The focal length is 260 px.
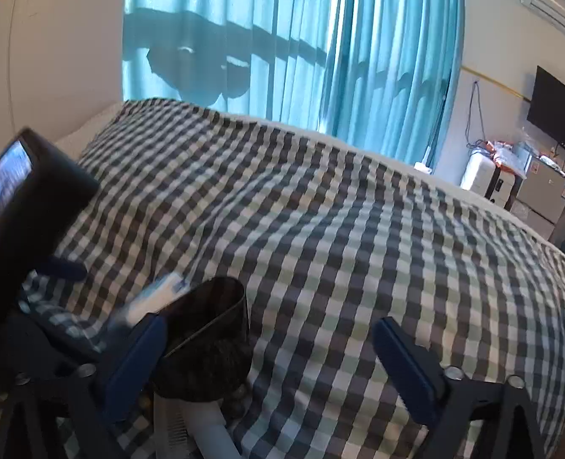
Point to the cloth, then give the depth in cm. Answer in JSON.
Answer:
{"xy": [355, 233], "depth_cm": 19.7}

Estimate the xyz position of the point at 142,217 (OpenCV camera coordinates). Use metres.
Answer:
(-0.122, -0.012, 0.206)

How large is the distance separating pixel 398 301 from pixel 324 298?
0.152 feet

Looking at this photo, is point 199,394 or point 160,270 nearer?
point 199,394

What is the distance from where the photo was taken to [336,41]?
1545 mm

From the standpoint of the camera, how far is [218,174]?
10.26 inches

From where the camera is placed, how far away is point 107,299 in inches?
7.07

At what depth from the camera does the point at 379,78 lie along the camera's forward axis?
5.314ft

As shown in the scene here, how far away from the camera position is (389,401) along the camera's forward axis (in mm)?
111

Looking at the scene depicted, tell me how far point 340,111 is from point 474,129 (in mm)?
1053

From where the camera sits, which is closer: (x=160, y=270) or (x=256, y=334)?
(x=256, y=334)

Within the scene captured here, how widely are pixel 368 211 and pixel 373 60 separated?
76.02 inches

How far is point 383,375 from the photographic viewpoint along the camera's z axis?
0.396 ft

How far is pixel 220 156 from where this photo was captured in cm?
28.1

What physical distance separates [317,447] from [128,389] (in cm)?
10.7

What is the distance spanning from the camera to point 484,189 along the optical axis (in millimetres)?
1169

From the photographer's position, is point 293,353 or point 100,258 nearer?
point 293,353

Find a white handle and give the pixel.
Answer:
(207, 432)

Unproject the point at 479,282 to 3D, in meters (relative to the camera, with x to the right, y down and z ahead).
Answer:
(0.144, 0.036, 0.146)

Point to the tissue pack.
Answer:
[152,301]

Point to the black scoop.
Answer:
(215, 309)
